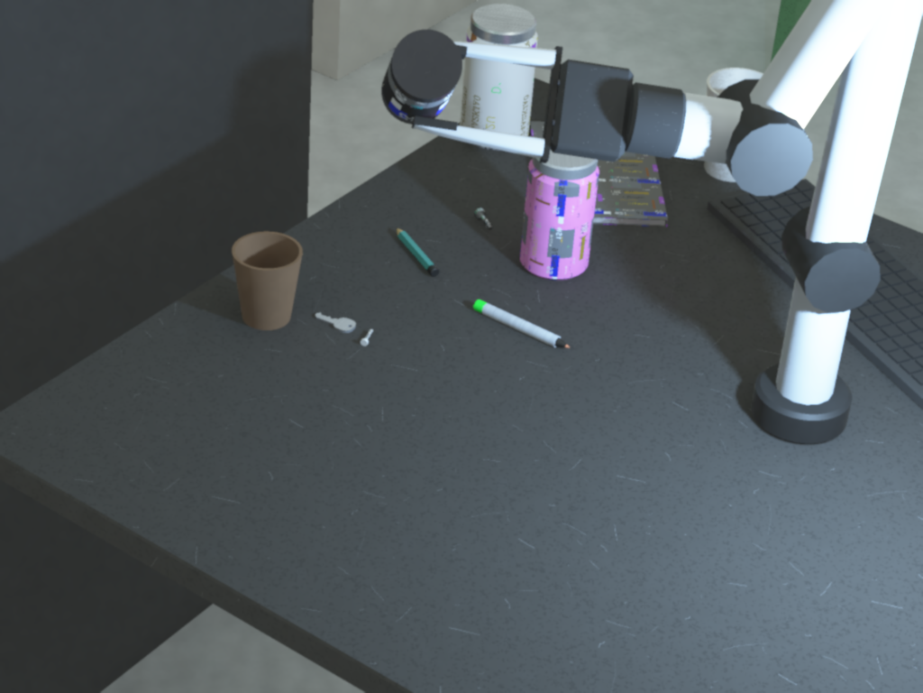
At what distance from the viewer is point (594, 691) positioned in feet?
5.611

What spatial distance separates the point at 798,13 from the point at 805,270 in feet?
8.423

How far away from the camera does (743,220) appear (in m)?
2.276

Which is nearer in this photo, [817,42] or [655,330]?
[817,42]

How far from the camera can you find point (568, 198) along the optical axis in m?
2.125

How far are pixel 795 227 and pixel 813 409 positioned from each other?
0.177 metres

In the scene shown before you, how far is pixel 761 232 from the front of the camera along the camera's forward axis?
2.259m

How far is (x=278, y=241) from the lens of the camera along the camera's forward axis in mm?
2086

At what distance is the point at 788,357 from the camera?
6.468ft

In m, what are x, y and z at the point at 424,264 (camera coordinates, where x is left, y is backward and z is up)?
(0.038, -2.184, 0.084)

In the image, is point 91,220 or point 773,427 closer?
point 773,427

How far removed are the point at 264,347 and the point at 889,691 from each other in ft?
2.268

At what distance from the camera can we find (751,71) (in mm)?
2361

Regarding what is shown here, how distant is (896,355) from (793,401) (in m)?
0.162

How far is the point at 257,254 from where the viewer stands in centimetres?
209.2

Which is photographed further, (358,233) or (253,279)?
(358,233)

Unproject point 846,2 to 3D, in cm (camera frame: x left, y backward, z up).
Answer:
(-31.2, -172.1, 27.9)
